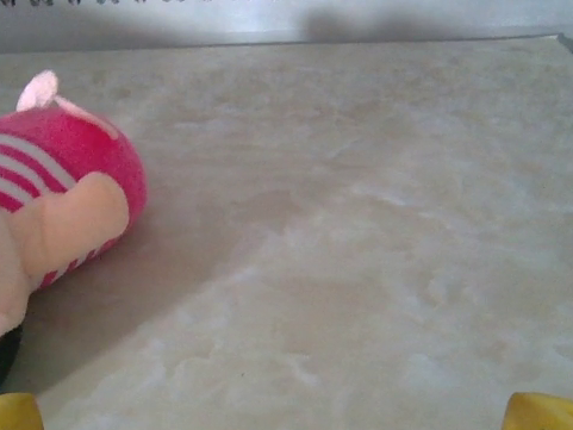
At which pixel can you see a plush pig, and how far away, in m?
(8, 224), 0.164 m

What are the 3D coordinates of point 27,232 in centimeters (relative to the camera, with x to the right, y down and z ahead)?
(-9.6, 0.7, 17.0)

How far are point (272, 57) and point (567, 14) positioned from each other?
0.268 meters

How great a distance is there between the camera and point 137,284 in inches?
8.87

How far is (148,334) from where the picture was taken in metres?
0.204

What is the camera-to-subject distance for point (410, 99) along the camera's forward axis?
1.167 feet

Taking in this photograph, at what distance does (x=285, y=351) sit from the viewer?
0.197 metres

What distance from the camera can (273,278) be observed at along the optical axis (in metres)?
0.228

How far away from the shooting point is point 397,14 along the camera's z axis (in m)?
0.432

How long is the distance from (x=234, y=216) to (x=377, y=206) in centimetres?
8.0

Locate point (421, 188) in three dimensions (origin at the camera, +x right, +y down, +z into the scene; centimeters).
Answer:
(7.8, -1.5, 27.7)

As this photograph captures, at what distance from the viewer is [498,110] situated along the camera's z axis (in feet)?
1.125

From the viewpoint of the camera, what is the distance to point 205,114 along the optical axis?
34.2 centimetres

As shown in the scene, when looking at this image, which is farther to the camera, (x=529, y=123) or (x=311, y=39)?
(x=311, y=39)

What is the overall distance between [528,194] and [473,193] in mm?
31

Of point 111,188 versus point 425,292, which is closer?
point 111,188

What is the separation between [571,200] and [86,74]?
36.8 centimetres

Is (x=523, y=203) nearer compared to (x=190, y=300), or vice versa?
(x=190, y=300)
